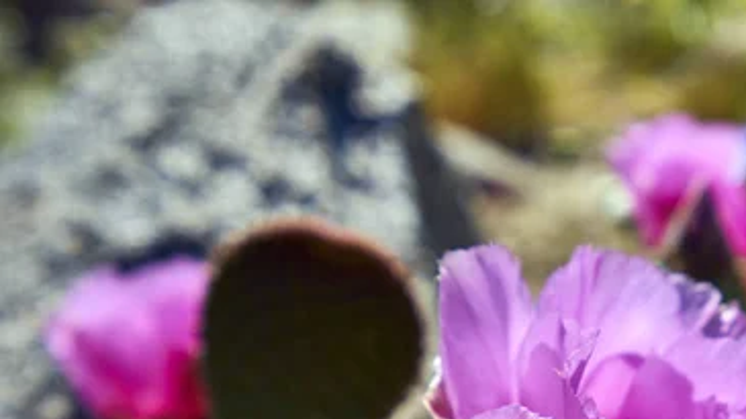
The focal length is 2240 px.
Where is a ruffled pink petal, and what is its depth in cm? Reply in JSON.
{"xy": [481, 328], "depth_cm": 34.9}
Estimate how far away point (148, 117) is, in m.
0.736
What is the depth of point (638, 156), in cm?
58.5
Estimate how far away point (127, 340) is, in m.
0.506
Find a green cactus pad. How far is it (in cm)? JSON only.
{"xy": [303, 358], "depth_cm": 49.2}
